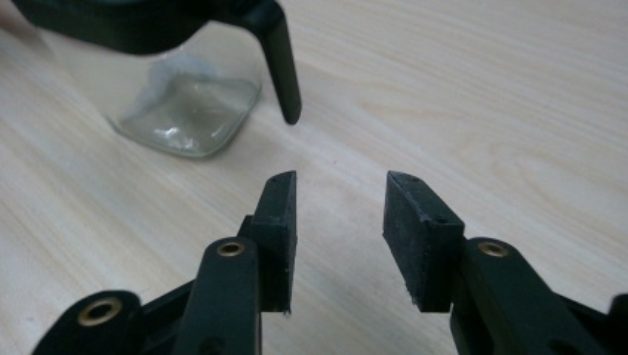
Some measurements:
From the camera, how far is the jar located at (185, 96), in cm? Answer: 20 cm
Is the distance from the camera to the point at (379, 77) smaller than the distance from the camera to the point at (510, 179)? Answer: no
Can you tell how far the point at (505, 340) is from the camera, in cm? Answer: 5 cm
